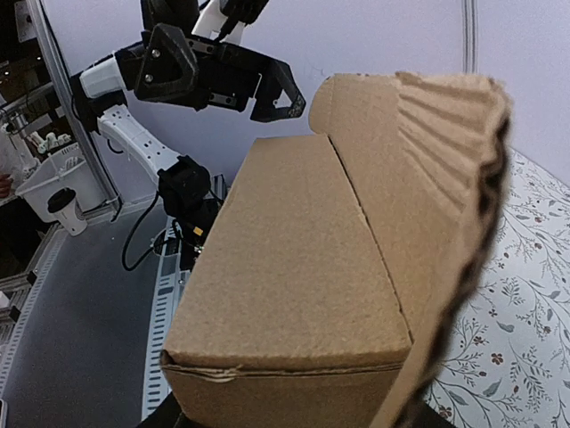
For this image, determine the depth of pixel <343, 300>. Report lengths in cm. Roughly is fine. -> 6 cm
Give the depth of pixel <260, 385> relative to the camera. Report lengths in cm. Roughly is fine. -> 5 cm
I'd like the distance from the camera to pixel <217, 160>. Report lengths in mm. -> 731 mm
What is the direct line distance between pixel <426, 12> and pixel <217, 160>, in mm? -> 658 mm
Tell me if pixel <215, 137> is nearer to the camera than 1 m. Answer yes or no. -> Yes
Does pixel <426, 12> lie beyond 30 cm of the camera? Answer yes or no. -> Yes
